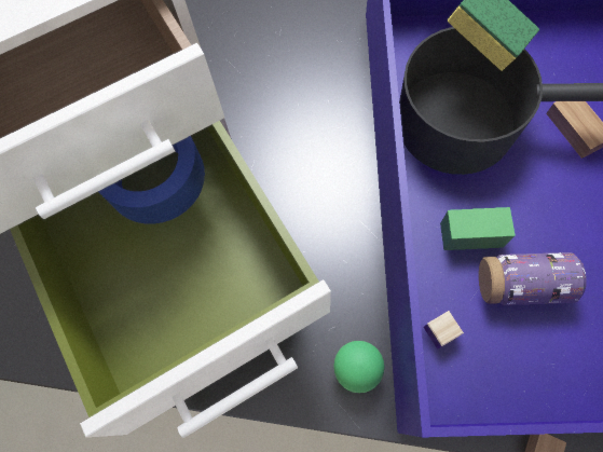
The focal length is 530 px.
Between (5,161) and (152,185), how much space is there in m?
0.21

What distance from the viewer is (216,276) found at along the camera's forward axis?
56.0cm

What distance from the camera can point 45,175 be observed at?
438mm

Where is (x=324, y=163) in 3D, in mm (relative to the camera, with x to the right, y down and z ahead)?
(31, -86, 735)

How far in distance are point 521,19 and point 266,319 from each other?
47.8 centimetres

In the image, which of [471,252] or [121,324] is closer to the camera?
[121,324]

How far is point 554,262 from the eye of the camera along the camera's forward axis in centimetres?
61.1

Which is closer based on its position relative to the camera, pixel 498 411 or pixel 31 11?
pixel 31 11

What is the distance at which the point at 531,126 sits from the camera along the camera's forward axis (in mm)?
738

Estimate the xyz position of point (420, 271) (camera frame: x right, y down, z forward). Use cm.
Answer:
(15.1, 5.7, 67.4)

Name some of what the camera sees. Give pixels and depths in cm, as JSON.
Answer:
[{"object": "block", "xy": [477, 229], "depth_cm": 64.1}, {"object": "cube", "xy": [442, 329], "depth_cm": 61.8}, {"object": "sponge", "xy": [493, 25], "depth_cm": 62.1}, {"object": "pot", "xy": [481, 103], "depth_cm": 75.0}]

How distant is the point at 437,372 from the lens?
2.071ft

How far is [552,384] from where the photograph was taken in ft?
2.04

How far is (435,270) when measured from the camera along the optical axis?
674 millimetres

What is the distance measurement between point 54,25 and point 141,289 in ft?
0.86

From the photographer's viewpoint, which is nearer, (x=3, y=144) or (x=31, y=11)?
(x=3, y=144)

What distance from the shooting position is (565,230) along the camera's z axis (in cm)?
68.4

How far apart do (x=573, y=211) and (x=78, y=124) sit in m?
0.60
